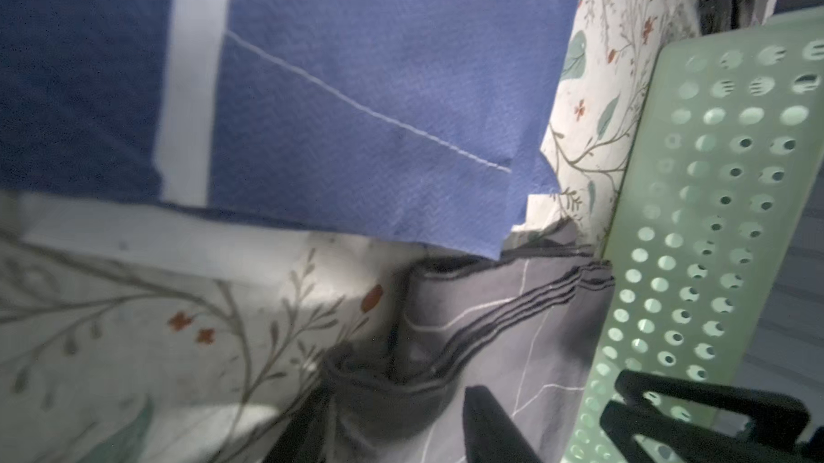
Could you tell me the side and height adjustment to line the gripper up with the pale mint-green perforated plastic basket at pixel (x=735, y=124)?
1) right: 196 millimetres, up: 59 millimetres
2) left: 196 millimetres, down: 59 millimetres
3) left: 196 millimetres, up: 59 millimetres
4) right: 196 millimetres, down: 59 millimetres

1

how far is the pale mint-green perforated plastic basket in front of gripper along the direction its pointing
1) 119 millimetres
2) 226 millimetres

1

